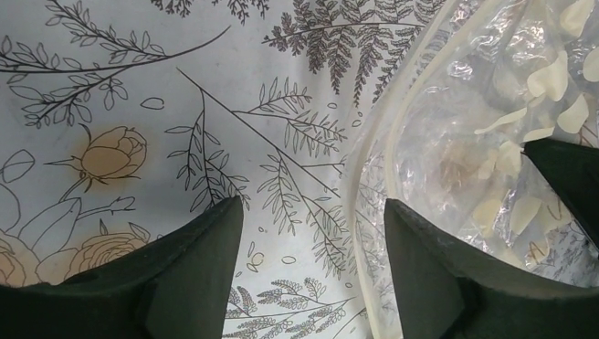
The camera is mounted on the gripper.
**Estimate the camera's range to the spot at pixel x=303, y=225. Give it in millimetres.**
177 millimetres.

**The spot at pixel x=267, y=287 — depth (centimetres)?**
17.8 centimetres.

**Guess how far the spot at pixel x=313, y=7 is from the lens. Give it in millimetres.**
144 millimetres.

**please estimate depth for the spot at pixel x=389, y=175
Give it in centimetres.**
19.8 centimetres.

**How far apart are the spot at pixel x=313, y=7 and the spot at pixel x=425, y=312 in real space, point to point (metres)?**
0.110 metres.

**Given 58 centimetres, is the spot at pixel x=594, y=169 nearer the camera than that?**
Yes.

